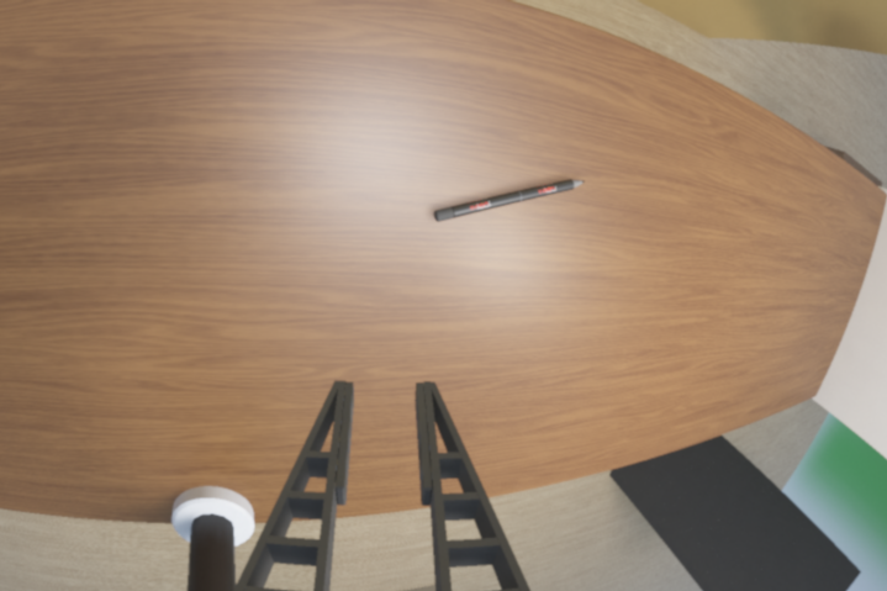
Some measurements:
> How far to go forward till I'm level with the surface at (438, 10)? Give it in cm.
about 26.3cm
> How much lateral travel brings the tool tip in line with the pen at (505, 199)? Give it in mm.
right: 98mm
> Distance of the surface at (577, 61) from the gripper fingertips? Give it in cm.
about 34.9cm
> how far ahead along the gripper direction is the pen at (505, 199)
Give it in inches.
about 10.0in
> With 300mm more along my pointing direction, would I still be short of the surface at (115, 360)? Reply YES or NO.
NO
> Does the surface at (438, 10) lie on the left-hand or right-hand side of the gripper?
right
